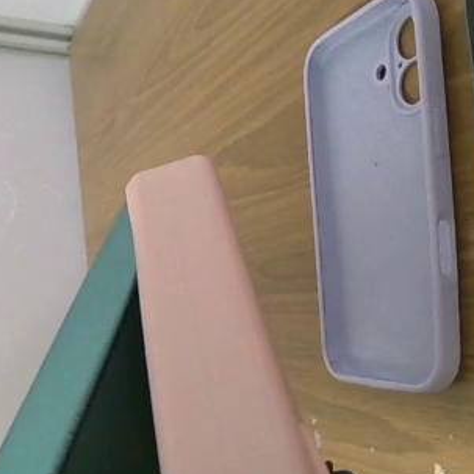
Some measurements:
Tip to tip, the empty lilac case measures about one hundred fifty-two millimetres.
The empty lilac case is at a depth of two hundred forty-four millimetres.
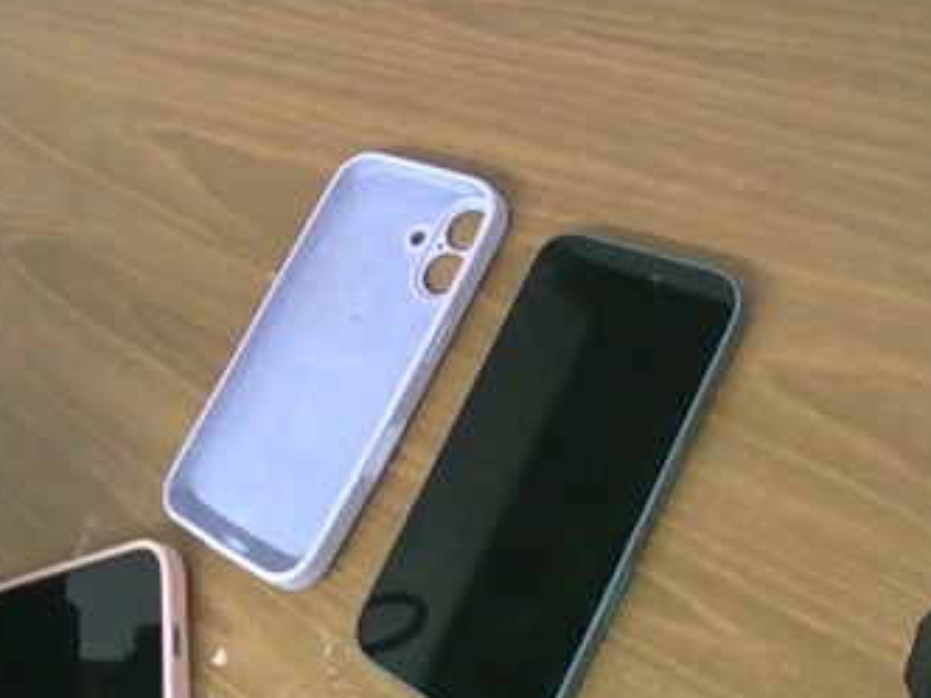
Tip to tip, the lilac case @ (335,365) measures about one hundred fifty-three millimetres.
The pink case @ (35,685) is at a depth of three hundred eighty-six millimetres.
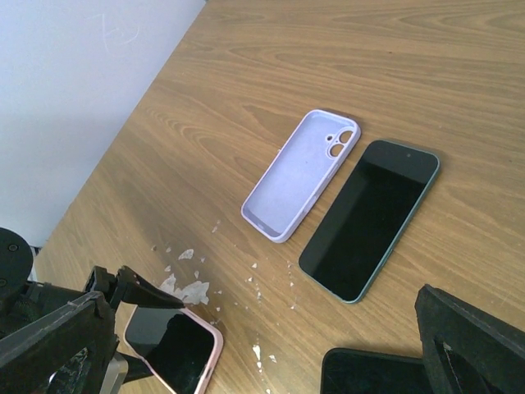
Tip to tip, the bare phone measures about one hundred forty-five millimetres.
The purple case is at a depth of three hundred fifty-one millimetres.
